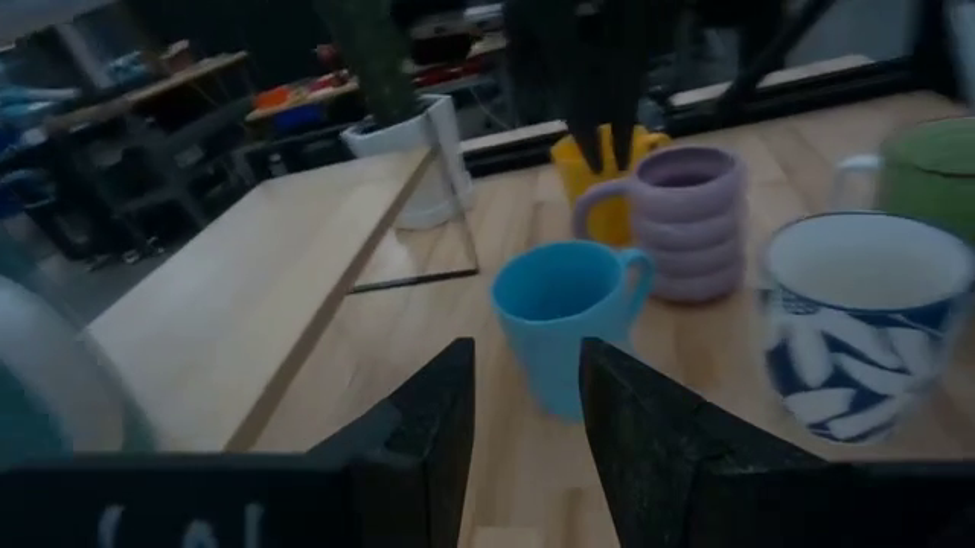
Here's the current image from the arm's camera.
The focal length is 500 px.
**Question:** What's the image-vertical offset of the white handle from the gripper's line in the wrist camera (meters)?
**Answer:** Up by 0.015 meters

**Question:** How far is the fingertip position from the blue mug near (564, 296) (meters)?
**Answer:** 0.252 meters

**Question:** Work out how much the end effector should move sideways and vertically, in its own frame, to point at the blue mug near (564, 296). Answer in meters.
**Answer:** Right by 0.042 meters; down by 0.078 meters

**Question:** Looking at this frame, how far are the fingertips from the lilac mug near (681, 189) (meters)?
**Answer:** 0.276 meters

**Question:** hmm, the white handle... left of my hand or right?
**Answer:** Right

